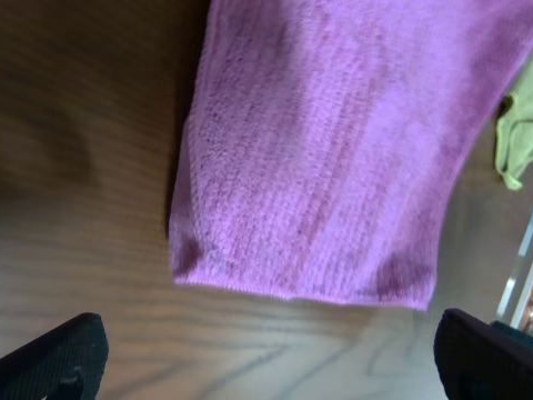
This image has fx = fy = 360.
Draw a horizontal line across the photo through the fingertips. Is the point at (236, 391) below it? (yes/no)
Yes
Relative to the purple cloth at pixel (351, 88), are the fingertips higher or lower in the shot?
Lower
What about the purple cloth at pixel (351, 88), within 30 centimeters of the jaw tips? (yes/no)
Yes
